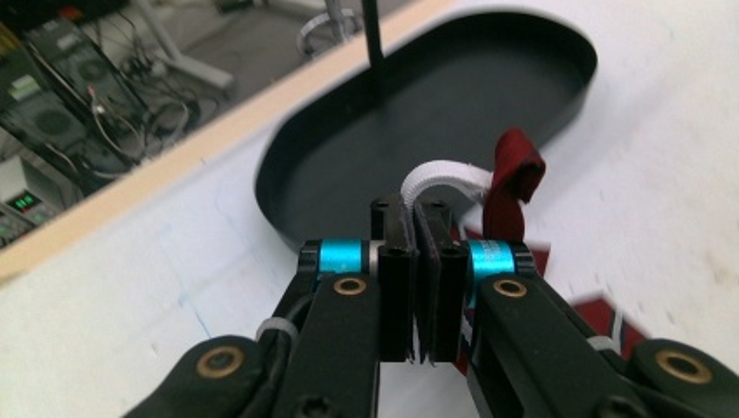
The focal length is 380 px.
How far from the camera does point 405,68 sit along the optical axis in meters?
0.36

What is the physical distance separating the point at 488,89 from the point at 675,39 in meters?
0.17

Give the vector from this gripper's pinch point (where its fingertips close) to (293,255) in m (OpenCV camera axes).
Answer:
(-0.064, 0.025, 0.156)

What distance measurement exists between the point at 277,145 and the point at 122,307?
0.533 ft

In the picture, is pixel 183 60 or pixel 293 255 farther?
pixel 183 60

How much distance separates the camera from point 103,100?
1359 millimetres

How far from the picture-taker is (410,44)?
1.142 ft

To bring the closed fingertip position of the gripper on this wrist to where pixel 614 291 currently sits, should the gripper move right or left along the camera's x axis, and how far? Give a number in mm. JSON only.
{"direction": "right", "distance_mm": 133}

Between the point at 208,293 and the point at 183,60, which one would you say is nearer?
the point at 208,293

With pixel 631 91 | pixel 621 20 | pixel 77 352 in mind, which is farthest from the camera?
pixel 621 20

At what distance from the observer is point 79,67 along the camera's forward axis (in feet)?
4.16

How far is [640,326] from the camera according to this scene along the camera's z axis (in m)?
0.20

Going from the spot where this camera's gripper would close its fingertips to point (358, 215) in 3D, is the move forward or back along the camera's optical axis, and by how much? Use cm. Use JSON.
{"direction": "forward", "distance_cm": 16.6}

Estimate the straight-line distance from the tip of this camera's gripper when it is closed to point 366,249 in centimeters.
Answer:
2.9

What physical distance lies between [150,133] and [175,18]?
1.02 meters

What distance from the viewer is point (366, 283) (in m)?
0.07

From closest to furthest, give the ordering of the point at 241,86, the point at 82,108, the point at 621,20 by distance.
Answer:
the point at 621,20
the point at 82,108
the point at 241,86

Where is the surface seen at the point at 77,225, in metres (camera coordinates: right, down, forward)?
(-0.269, 0.015, 0.345)

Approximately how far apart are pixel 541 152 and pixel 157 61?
6.308 ft

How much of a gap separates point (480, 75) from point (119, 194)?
0.36 meters

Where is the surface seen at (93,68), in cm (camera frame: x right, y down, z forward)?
(-95.7, -48.6, 129.8)

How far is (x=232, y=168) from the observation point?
33.2 cm

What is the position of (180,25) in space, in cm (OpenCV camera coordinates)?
(-101.9, -99.1, 202.0)

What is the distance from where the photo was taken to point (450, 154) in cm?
29.9

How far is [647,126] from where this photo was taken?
283 mm

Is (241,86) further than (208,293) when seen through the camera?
Yes

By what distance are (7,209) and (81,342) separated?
131.7 centimetres
